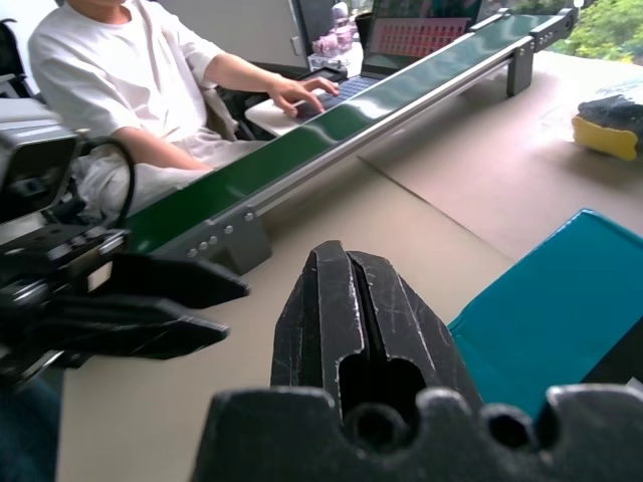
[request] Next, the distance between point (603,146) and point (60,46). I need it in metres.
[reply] Just about 0.963 m.
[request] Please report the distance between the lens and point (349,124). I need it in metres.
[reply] I'd say 0.396 m.
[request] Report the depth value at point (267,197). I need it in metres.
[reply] Somewhere near 0.363 m.
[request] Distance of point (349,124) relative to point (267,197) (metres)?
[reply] My estimate is 0.114 m.
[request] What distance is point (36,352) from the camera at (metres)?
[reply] Close to 0.169 m.
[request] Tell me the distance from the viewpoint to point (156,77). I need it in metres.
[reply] It's about 0.956 m away.
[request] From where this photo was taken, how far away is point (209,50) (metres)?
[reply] 1.004 m.
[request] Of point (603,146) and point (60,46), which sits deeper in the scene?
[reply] Point (60,46), I'd say.
